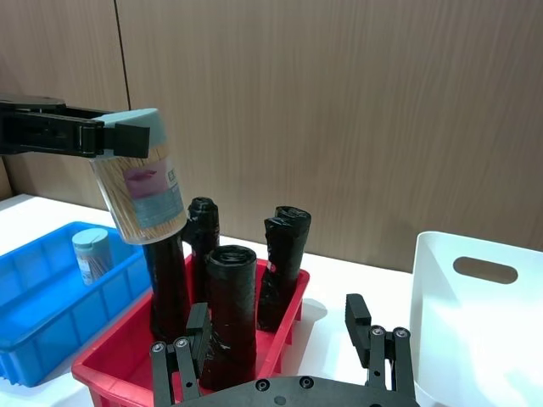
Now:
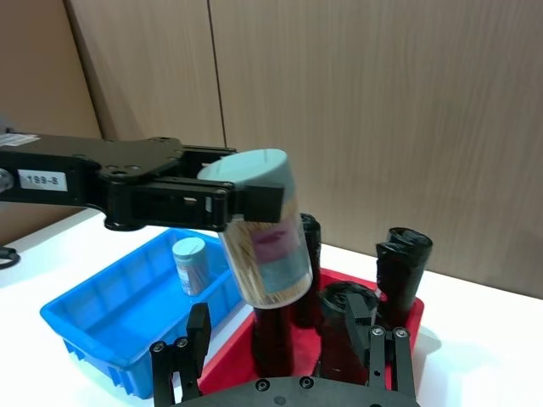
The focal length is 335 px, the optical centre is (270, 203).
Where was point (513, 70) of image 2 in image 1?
[375, 81]
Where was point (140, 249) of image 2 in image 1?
[36, 242]
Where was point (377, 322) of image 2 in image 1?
[269, 289]
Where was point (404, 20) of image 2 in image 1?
[292, 34]
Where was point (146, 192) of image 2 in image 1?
[19, 119]
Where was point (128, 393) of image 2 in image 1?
[13, 382]
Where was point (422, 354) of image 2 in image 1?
[310, 322]
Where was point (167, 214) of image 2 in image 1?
[41, 142]
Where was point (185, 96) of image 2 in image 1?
[93, 92]
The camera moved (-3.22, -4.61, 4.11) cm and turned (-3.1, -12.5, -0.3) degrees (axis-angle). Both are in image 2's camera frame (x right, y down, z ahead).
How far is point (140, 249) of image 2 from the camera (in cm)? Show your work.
In image 1: (36, 242)
Lens distortion: small
Corrected for the turn = (36, 242) rotated by (3.1, 12.5, 0.3) degrees = (132, 219)
Shift in y = 219 - 249 = -30 px
Pixels from centre = 219 - 203 = 16 px
Depth = (focal length · move down - pixels from centre · move ahead) / shift = (335 · (-4.61) - 16 · 4.11) / (-30) = (-1544.35 - 65.76) / (-30) = -1610.11 / (-30) = 53.7 cm
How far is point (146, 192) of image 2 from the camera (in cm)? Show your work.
In image 1: (19, 119)
Lens distortion: small
Corrected for the turn = (19, 119) rotated by (3.1, 12.5, 0.3) degrees = (116, 110)
Shift in y = 110 - 192 = -82 px
Pixels from centre = 110 - 203 = -93 px
Depth = (focal length · move down - pixels from centre · move ahead) / shift = (335 · (-4.61) - (-93) · 4.11) / (-82) = (-1544.35 - (-382.23)) / (-82) = -1162.12 / (-82) = 14.2 cm
